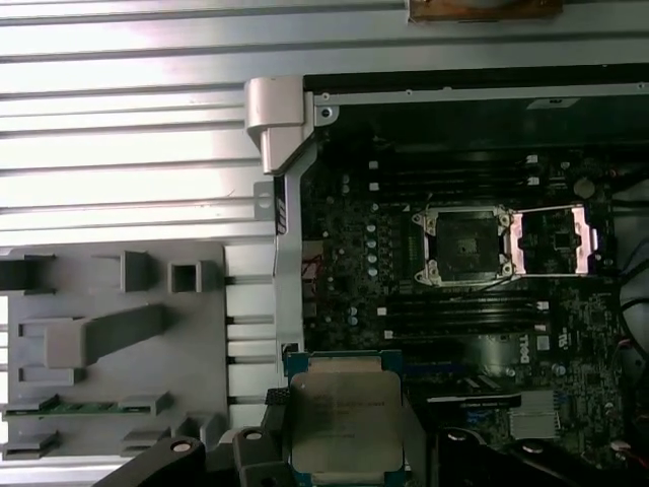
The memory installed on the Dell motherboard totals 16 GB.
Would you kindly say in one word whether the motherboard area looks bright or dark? Dark
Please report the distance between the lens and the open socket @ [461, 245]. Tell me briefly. Somewhere near 38.1 cm.
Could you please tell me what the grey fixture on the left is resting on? The grey fixture is resting on a ridged, silvery metal surface.
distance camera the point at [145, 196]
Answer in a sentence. The camera is 40.9 cm from the point at [145, 196].
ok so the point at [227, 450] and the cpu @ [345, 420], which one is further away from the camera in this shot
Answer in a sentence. The cpu @ [345, 420] is further away.
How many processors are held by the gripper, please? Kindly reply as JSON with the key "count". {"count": 1}
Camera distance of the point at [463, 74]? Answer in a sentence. The camera is 23.8 cm from the point at [463, 74].
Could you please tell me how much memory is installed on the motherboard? 16 GB
